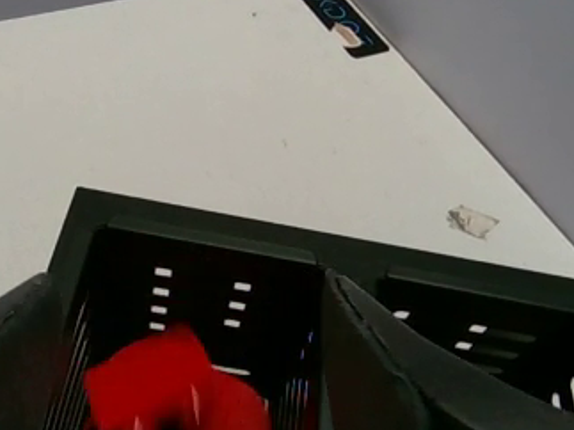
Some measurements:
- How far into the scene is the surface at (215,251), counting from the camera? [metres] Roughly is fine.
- Looks like 0.22m.
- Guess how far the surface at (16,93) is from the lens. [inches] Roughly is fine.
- That's 17in.
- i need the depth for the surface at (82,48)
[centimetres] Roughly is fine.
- Close to 46cm.
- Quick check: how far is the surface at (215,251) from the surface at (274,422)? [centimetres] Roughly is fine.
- The distance is about 7cm.
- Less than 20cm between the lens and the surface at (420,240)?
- nope
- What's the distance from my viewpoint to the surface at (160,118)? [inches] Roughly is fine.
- 17in.
